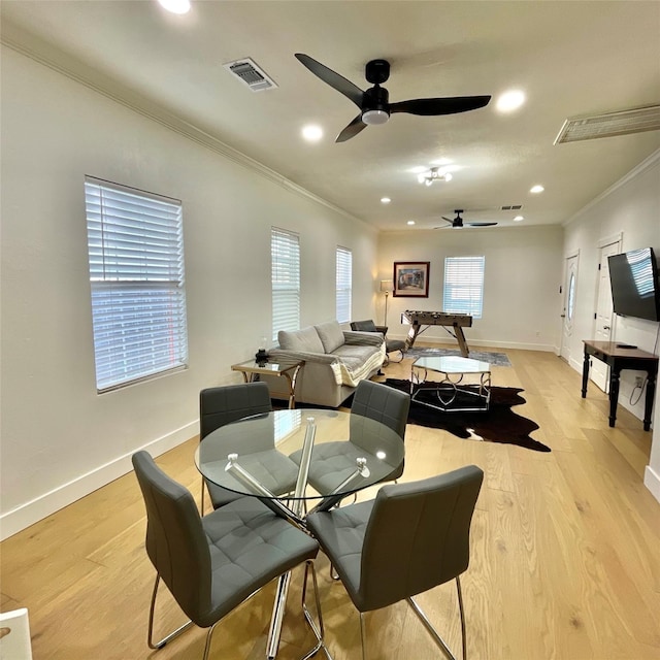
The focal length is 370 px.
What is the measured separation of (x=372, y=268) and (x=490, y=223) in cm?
277

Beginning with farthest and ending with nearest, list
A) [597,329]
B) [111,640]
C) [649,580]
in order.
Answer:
1. [597,329]
2. [649,580]
3. [111,640]

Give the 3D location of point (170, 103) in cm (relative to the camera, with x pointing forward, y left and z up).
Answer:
(274, 117, 166)

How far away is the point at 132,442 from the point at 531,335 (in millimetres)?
7991

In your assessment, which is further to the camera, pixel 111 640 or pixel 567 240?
pixel 567 240

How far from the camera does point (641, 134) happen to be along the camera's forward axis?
3.23 metres

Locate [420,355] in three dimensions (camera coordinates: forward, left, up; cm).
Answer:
(738, -178, -50)

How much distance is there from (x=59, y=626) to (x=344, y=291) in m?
6.11

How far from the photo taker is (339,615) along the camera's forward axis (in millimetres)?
1619

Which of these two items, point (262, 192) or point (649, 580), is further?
point (262, 192)

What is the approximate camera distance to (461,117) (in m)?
2.88

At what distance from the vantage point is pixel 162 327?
120 inches

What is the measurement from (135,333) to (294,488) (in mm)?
1816

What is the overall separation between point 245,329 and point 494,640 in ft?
10.7

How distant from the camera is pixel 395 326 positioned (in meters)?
9.34

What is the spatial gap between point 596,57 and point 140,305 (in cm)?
334

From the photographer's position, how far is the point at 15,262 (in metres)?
2.05

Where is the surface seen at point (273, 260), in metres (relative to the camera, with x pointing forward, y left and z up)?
(4.61, 0.69, 0.86)

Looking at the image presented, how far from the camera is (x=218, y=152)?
3.51 m

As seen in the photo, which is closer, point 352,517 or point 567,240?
point 352,517

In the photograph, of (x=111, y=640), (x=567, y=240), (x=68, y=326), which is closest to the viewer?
(x=111, y=640)

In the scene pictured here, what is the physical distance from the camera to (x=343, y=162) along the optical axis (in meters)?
3.98

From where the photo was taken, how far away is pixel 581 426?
3730 millimetres
